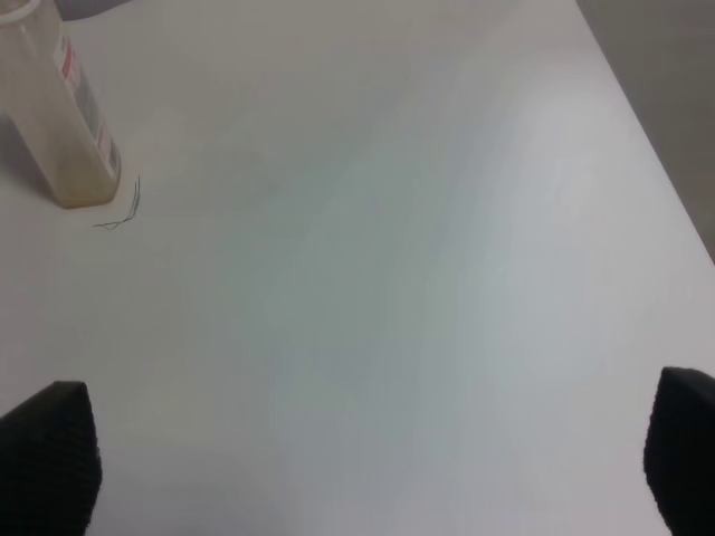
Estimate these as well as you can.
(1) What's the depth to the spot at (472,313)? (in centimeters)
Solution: 40.6 cm
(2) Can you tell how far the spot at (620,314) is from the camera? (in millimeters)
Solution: 403 mm
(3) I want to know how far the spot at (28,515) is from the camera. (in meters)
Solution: 0.095 m
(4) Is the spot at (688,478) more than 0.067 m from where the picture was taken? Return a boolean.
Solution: True
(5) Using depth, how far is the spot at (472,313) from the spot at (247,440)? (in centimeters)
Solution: 15.1 cm
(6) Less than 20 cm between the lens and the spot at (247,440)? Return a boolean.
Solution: False
